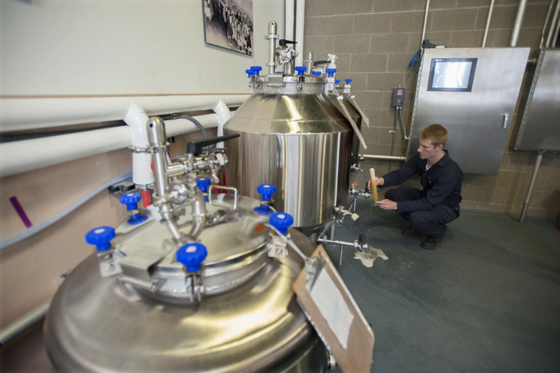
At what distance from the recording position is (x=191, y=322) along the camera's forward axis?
50 centimetres

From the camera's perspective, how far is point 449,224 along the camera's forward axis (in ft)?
8.21

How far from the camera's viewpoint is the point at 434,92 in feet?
7.95

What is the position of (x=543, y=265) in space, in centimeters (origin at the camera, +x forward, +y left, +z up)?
(189, -184, -55)

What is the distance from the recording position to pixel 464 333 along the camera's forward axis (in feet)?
4.40

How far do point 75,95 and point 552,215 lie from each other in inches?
150

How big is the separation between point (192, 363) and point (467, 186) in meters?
3.18

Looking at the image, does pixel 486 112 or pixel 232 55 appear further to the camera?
pixel 486 112

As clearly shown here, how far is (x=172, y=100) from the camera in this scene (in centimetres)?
113

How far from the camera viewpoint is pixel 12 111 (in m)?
0.61

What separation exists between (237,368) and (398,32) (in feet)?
10.1

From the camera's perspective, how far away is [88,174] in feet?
2.98

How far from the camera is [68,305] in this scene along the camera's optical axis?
1.80 ft

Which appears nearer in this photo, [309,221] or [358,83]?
[309,221]

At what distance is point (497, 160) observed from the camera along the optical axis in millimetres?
2447

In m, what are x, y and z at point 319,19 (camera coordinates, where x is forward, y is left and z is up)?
(2.81, -0.41, 1.72)

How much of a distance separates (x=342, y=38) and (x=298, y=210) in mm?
2394

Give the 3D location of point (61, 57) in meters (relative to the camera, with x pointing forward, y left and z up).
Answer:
(0.78, 0.63, 0.37)

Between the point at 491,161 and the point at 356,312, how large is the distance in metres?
2.58

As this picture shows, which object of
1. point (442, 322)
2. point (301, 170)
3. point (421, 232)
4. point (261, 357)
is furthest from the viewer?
point (421, 232)

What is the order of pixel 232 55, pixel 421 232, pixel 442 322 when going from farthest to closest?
pixel 421 232 → pixel 232 55 → pixel 442 322

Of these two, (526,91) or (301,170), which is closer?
(301,170)

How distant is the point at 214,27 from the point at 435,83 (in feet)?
6.37
